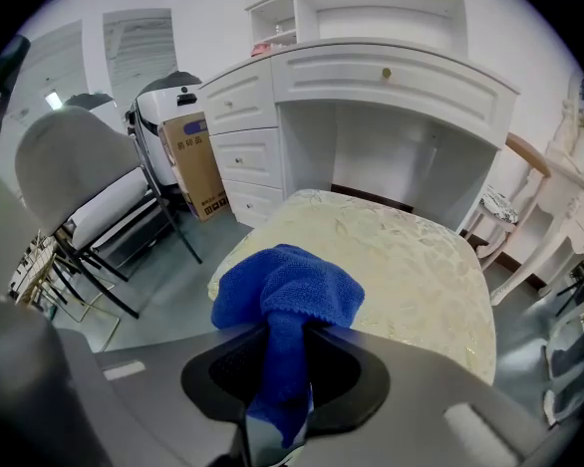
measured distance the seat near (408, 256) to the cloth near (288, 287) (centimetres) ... 14.8
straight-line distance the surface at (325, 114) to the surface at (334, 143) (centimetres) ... 25.3
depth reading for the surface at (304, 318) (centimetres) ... 8.7
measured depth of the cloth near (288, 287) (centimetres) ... 9.5
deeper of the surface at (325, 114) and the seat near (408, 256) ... surface at (325, 114)
